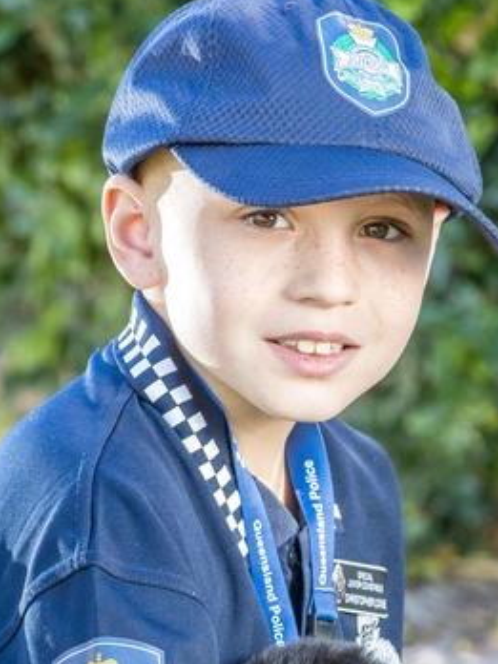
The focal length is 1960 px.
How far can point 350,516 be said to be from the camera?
109 inches

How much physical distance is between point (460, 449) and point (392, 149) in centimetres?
386

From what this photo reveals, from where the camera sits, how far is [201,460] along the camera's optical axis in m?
2.37

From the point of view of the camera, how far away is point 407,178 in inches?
91.3

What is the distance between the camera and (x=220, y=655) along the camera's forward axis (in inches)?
94.3

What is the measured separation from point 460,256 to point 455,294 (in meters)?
0.12

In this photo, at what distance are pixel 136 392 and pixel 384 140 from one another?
0.42 m

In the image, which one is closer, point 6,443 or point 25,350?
point 6,443

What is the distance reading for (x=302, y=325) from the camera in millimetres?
2392

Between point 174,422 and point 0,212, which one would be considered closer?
point 174,422

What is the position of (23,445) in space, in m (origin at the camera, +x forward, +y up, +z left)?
(2.29, -0.13, 0.26)

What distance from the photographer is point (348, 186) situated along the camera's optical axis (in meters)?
2.27

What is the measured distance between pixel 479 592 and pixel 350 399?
4128 millimetres

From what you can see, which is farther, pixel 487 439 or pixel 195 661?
pixel 487 439

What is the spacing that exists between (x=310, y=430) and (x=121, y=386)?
43 cm

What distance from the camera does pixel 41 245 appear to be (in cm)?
674

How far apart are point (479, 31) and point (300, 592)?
3445mm

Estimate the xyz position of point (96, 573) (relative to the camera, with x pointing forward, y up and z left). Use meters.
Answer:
(2.13, -0.26, 0.17)

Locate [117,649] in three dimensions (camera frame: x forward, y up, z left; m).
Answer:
(2.11, -0.34, 0.14)

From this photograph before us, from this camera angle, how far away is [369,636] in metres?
2.74

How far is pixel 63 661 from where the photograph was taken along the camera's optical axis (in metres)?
2.10
